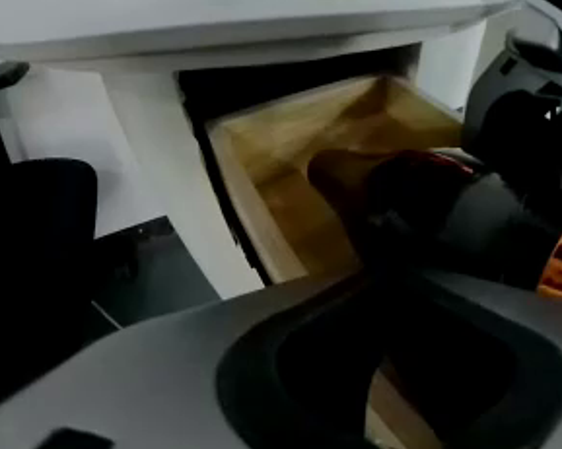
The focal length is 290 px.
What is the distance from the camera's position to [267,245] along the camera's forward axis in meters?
0.20

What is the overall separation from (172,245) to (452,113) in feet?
3.02

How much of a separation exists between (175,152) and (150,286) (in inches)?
30.69

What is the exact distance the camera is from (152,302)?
93.4 centimetres

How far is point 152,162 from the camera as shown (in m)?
0.30

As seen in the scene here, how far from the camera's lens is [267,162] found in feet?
1.05

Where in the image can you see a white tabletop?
(251, 6)

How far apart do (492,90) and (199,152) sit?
0.823ft

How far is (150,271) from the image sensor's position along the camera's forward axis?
0.97 m

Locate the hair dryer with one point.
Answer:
(446, 210)

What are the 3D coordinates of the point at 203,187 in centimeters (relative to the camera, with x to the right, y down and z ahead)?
(-8.1, -3.6, 31.7)

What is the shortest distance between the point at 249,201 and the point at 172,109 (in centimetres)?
10.4

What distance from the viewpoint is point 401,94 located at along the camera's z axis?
29.3 cm

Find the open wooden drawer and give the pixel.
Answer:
[281, 173]

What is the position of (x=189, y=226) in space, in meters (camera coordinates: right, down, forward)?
(-0.113, 0.005, 0.390)

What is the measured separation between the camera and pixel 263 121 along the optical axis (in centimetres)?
28.3

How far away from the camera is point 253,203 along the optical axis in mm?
219
